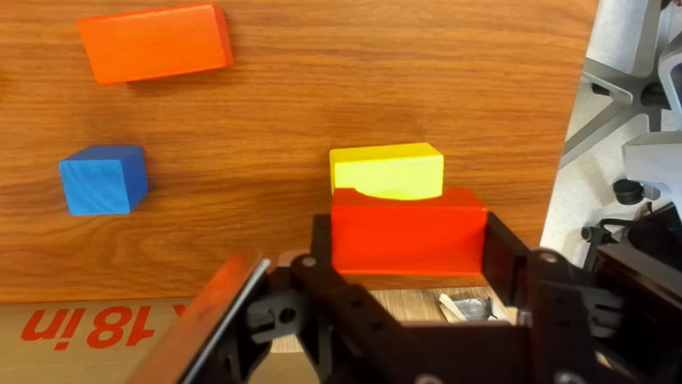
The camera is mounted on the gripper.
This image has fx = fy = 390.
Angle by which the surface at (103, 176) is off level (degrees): 2
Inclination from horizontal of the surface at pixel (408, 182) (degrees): 6
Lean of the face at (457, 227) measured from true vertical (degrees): 80
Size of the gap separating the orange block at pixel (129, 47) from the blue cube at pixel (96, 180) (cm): 3.6
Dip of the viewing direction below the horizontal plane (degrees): 68
